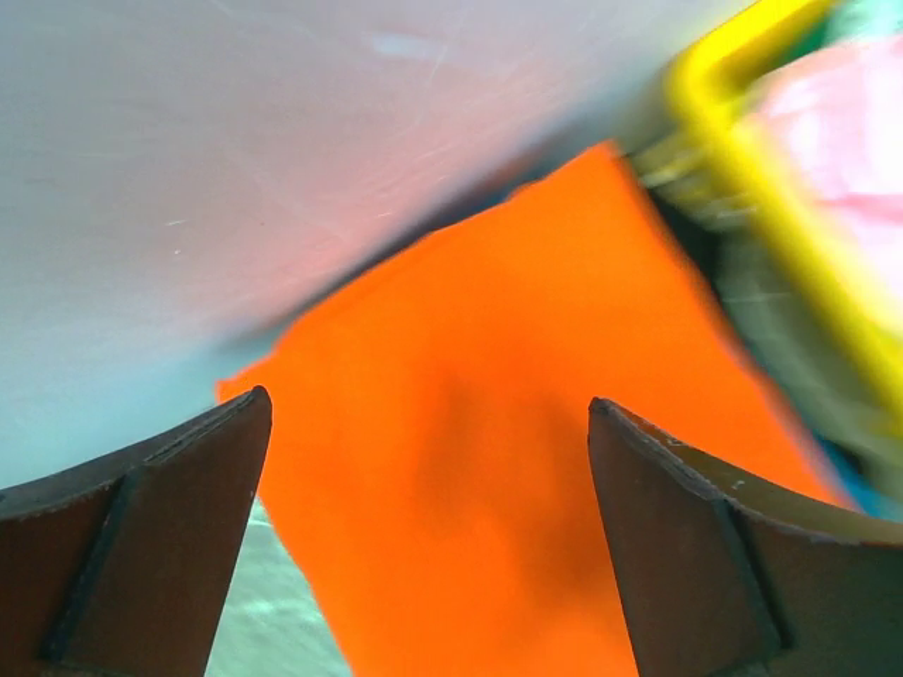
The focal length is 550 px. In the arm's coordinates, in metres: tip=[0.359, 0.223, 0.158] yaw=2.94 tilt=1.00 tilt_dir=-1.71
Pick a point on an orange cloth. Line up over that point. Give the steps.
Orange cloth: pixel (428, 485)
Going straight down, the gripper lands at: (454, 408)
Gap right in the picture ≈ -0.011 m
Gap up in the picture ≈ -0.032 m
Picture right, in the arm's axes = (cos(yaw), sin(yaw)) = (cos(2.94), sin(2.94)) = (-0.980, 0.200)
Picture up, in the arm's axes = (-sin(yaw), cos(yaw)) = (-0.200, -0.980)
Move = gap right * picture right + gap up * picture up = -0.011 * (-0.980, 0.200) + (-0.032) * (-0.200, -0.980) = (0.017, 0.029) m
New position = tip + move = (0.359, 0.223) + (0.017, 0.029) = (0.376, 0.252) m
Distance to move = sqrt(0.017^2 + 0.029^2) = 0.034 m
Lined up already (within 0.02 m)? 0.034 >= 0.02, so no
